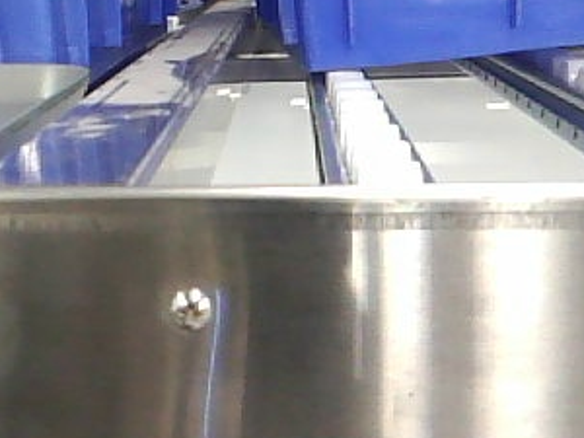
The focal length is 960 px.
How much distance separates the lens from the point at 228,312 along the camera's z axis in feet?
0.647

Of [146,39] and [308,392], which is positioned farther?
[146,39]

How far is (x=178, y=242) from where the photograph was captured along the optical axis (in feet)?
0.637

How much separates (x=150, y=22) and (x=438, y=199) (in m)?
0.635

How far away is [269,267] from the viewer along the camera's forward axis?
0.195m

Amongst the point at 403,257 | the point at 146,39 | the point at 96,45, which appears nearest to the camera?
the point at 403,257

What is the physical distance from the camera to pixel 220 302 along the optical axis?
0.645ft

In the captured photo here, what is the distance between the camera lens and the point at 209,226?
0.634 ft

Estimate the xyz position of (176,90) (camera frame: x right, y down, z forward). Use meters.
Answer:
(-0.045, -0.050, 0.375)

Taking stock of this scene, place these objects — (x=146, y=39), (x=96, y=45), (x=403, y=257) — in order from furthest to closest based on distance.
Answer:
(x=146, y=39), (x=96, y=45), (x=403, y=257)

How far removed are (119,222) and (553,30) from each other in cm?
46.3

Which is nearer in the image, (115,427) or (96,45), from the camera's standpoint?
(115,427)

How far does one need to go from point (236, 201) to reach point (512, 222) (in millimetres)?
55

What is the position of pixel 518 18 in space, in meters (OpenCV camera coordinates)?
(0.136, -0.120, 0.593)

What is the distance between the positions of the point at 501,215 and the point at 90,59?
0.349 metres

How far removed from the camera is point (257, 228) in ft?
0.633

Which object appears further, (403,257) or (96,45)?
(96,45)

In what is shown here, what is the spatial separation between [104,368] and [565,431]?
98 millimetres

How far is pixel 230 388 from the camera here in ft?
0.657

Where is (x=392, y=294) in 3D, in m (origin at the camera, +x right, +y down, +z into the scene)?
(0.020, 0.016, 0.197)

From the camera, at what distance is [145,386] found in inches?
7.90

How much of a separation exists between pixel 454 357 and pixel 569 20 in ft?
1.455

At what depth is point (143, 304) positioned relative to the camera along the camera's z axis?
19.7 centimetres
